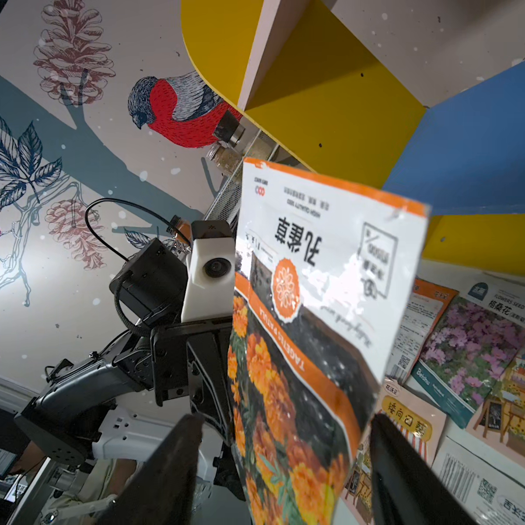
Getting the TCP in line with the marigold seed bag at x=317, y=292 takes 1.1 cm right and 3.8 cm up.
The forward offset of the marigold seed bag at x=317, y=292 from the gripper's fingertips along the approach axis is 1.6 cm.
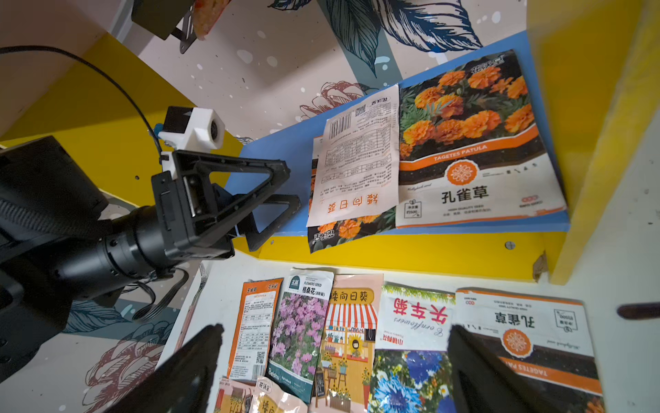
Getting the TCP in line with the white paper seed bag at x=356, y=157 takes 2.9 cm right and 1.1 cm up.
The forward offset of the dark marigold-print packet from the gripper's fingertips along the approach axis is 14.4 cm.
